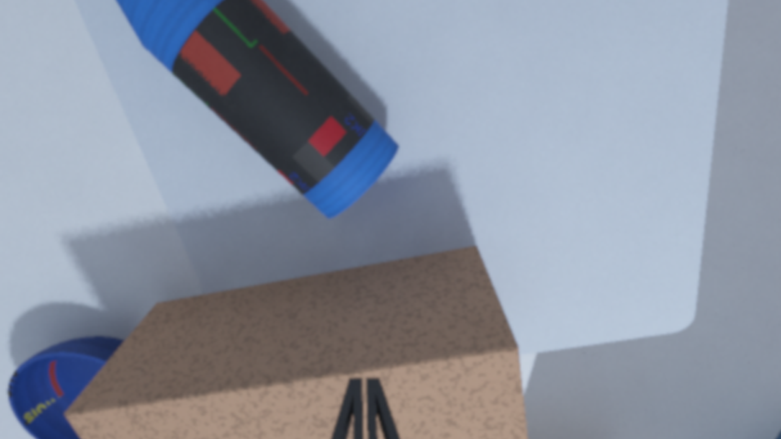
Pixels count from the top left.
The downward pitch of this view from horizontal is 67°.
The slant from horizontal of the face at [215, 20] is 24°.
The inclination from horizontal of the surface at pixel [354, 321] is 90°.
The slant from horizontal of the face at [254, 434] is 0°.
